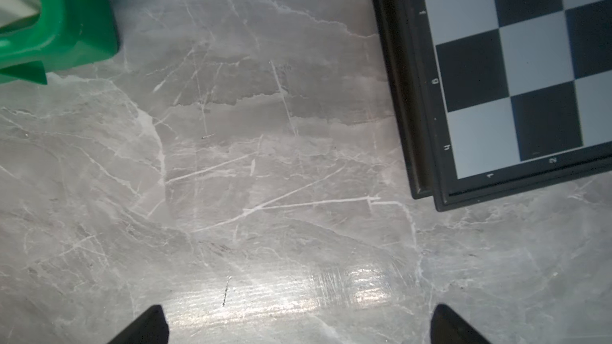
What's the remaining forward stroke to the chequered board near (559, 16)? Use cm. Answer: 10.4 cm from the fingertips.
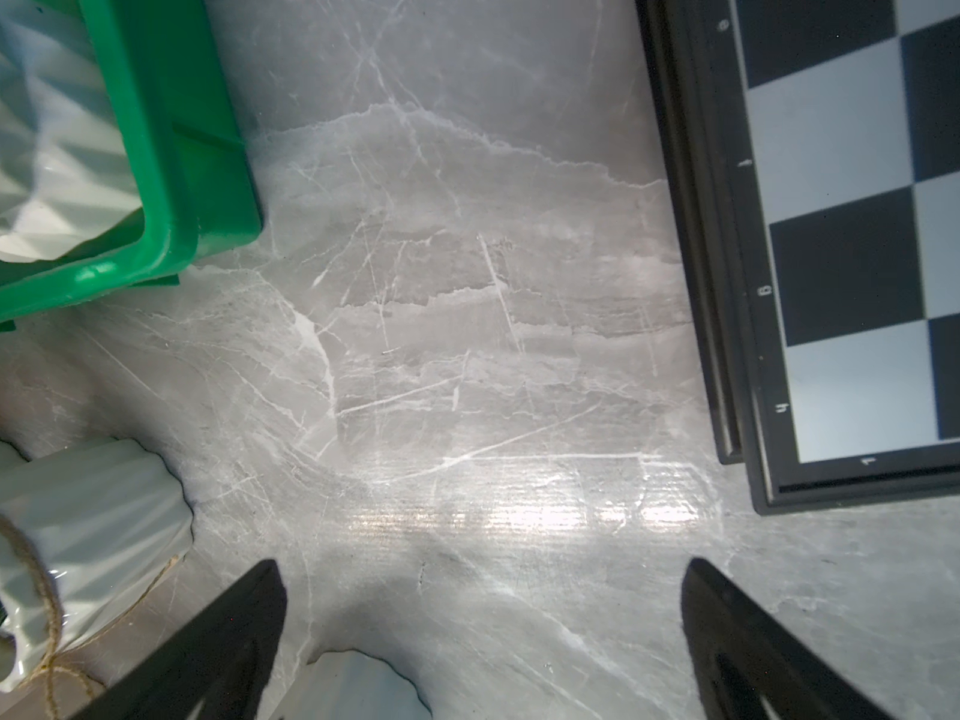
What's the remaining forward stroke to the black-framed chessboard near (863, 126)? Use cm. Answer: 6.3 cm from the fingertips.
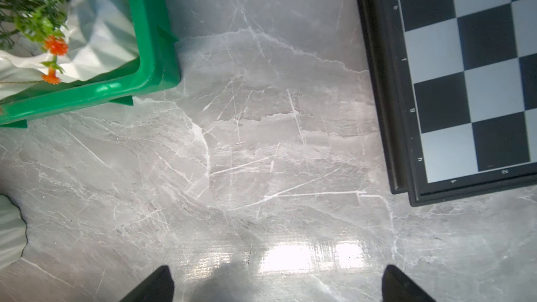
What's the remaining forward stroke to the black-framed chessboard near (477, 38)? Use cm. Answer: 11.0 cm from the fingertips.
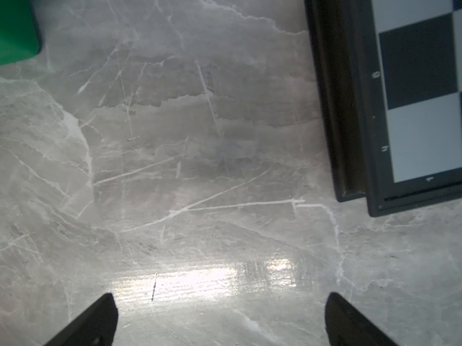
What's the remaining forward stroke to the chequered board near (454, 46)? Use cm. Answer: 6.0 cm from the fingertips.
